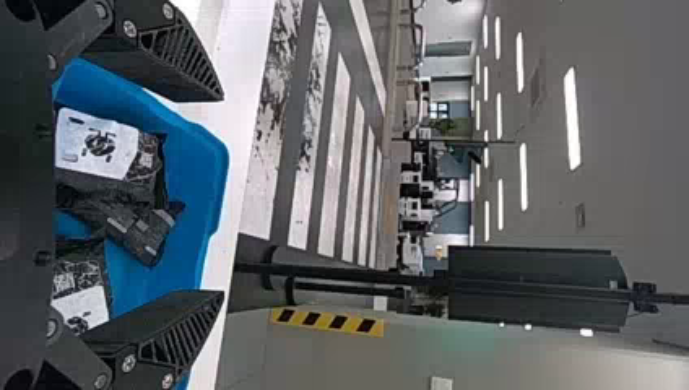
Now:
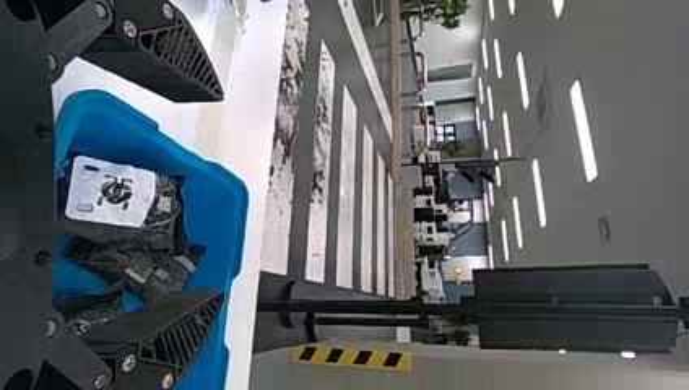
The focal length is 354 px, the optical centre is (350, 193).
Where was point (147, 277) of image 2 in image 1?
[128, 227]
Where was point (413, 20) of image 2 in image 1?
out of view
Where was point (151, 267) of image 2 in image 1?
[133, 218]
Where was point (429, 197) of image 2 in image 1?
[417, 173]
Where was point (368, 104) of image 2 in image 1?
[362, 75]
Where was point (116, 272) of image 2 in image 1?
[98, 220]
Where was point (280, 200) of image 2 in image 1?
[267, 165]
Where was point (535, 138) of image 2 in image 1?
[526, 123]
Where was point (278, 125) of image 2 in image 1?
[269, 90]
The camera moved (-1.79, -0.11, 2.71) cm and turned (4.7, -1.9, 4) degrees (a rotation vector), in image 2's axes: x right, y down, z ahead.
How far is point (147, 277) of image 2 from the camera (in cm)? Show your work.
In image 1: (128, 227)
Lens distortion: small
Without the rotation = (128, 227) rotated by (-4.7, 1.9, -4) degrees = (145, 271)
Parallax in y = 271 - 277 = -6 px, too small to triangulate
Depth by eye ≈ 35.2 cm
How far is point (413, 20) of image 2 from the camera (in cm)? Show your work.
In image 1: out of view, so can't triangulate
Depth by eye ≈ 888.1 cm
